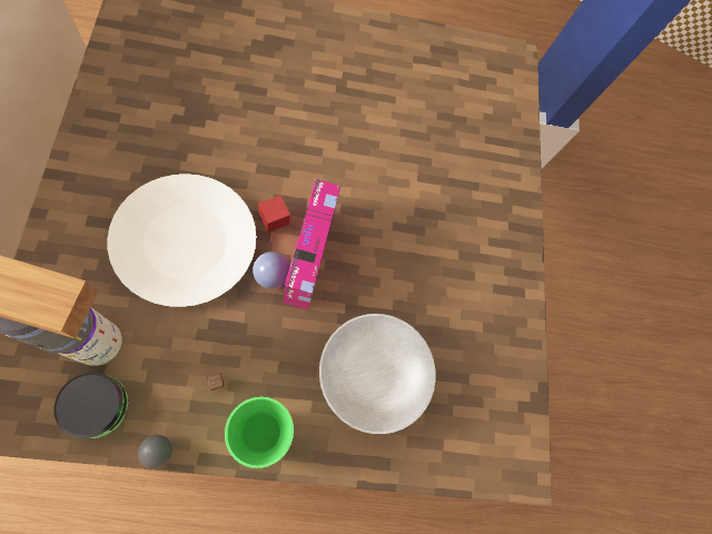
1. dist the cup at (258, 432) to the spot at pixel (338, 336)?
0.18 m
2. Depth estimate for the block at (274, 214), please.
0.79 m
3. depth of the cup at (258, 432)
0.72 m
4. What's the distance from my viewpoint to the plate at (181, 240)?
0.79 m
